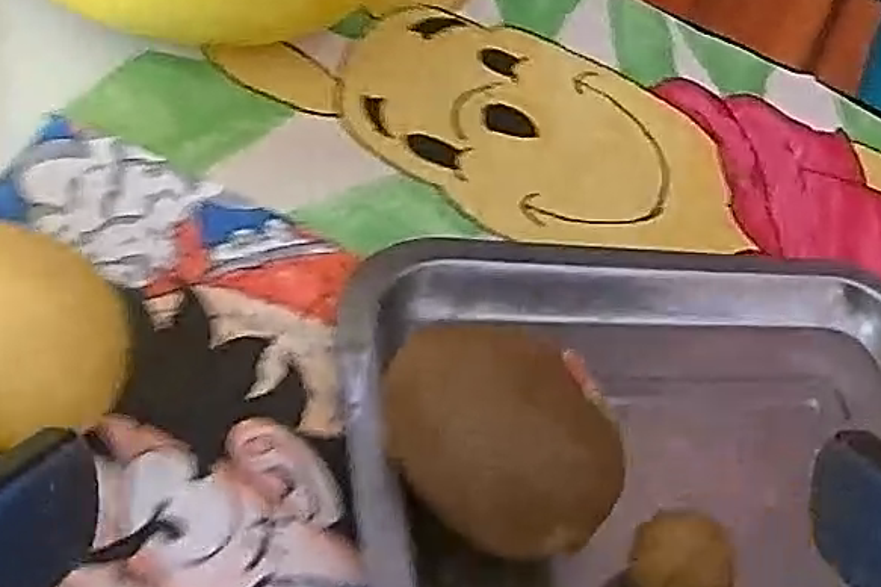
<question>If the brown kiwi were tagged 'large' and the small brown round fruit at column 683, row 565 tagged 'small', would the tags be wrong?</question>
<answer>no</answer>
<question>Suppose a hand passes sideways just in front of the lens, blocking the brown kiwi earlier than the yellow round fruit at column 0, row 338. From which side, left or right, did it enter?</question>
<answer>right</answer>
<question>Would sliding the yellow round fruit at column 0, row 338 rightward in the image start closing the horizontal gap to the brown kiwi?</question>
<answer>yes</answer>
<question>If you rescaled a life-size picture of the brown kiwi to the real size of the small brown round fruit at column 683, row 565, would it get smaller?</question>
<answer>yes</answer>
